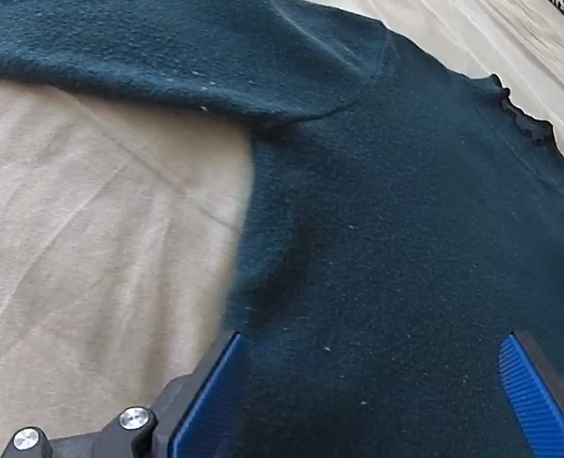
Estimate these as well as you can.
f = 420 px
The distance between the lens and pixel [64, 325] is 5.4 inches.
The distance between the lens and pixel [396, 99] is 10.6 inches.
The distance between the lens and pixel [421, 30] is 14.2 inches.
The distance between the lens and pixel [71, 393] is 5.1 inches.
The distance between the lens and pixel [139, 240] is 6.5 inches.
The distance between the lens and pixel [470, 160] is 11.3 inches.
